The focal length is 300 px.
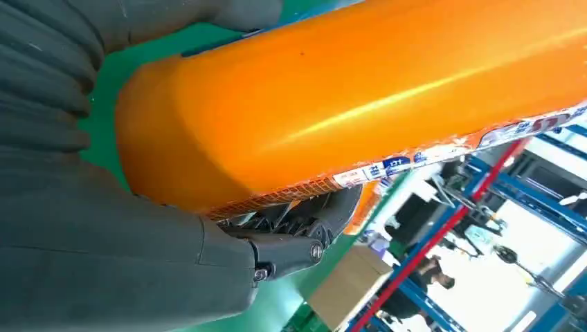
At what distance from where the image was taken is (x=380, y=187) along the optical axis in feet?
1.510

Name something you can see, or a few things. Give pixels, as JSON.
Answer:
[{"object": "bottle", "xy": [360, 90]}]

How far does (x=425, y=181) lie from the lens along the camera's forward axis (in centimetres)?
90.2
